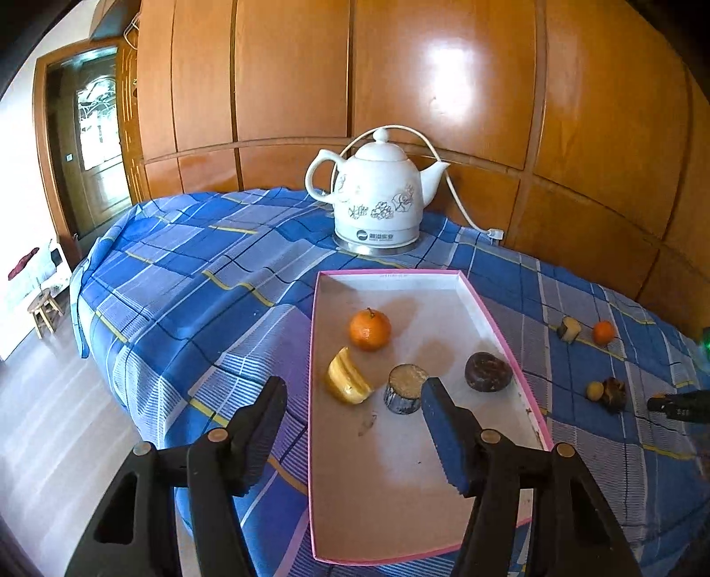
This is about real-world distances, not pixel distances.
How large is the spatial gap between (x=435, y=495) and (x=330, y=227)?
1.491 feet

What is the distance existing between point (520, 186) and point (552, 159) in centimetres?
9.3

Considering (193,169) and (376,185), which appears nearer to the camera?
(376,185)

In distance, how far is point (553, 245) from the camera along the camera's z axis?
0.44 metres

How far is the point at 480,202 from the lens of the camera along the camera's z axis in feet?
1.57

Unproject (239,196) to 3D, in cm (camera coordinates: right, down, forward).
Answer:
(-31.2, -31.1, 66.2)

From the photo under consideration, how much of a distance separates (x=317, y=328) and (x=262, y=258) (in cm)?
18.2

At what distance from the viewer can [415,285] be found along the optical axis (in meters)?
0.34

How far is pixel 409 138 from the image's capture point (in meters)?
0.46

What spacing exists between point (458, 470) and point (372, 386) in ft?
0.56

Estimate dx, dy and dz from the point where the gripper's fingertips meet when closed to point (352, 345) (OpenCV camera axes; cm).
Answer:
(0.0, 0.1, 14.2)

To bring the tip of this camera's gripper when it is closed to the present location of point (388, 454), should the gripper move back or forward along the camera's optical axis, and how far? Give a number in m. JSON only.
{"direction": "forward", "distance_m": 0.056}

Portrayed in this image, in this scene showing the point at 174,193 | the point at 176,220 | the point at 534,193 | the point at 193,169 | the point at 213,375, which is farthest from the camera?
the point at 174,193

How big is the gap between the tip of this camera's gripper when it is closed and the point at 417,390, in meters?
0.09

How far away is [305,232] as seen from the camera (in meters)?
0.47

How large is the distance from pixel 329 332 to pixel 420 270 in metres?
0.14

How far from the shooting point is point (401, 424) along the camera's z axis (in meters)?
0.21

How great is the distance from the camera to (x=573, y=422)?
195 mm

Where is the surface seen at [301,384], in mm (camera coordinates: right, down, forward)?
(-45, 66, 232)

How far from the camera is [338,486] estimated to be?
165 millimetres

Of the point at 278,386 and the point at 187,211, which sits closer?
the point at 278,386

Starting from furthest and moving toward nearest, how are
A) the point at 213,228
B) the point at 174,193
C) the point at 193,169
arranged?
1. the point at 174,193
2. the point at 193,169
3. the point at 213,228

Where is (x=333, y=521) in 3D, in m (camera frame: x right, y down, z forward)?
(-0.013, 0.144, 0.144)

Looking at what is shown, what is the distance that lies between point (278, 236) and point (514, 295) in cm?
39.2

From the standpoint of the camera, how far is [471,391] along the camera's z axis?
0.23 metres

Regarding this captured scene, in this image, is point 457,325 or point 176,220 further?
point 176,220

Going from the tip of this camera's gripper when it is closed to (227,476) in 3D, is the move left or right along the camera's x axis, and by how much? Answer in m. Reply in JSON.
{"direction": "left", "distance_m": 0.034}
